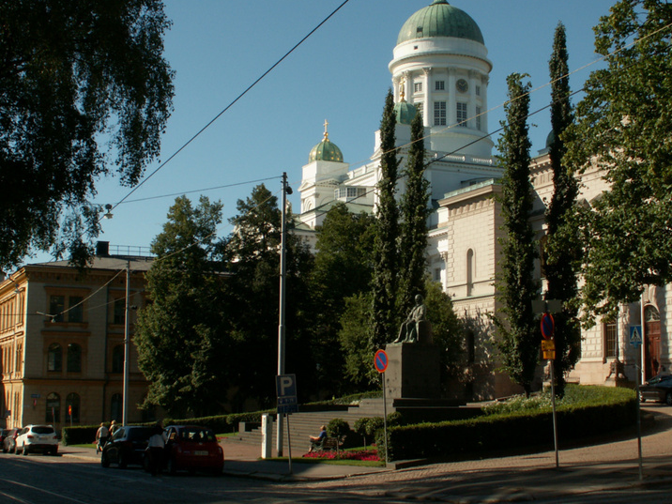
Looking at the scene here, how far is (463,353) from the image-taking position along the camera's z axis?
152ft

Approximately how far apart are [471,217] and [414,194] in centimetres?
737

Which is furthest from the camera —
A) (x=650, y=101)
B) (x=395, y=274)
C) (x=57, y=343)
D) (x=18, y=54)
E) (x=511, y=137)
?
(x=57, y=343)

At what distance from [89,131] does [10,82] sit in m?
1.55

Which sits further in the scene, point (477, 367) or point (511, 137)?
point (477, 367)

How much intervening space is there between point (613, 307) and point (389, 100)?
2366 cm

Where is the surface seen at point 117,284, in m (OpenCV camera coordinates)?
(-15.95, 2.39, 63.05)

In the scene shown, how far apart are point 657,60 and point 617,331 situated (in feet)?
79.3

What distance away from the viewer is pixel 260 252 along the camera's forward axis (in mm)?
49795

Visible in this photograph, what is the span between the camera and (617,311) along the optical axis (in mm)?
23511

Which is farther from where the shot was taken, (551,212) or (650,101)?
(551,212)

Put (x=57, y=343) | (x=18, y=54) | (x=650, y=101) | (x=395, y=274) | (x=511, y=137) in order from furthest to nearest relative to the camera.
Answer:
(x=57, y=343)
(x=395, y=274)
(x=511, y=137)
(x=650, y=101)
(x=18, y=54)

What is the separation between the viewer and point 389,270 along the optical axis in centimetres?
4328

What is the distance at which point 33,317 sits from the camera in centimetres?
6025

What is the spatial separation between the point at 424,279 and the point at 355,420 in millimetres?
19810

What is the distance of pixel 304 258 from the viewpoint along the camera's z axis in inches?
2017

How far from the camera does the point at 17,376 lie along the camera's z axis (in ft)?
204

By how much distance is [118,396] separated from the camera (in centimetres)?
6293

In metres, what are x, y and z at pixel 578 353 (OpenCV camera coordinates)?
(10.34, 4.32, 36.17)

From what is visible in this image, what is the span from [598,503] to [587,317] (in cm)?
1133

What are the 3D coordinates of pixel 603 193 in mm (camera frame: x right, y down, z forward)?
(7238, -1571, 22823)

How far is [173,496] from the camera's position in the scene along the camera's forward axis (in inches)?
653

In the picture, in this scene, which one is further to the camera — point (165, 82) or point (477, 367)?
point (477, 367)
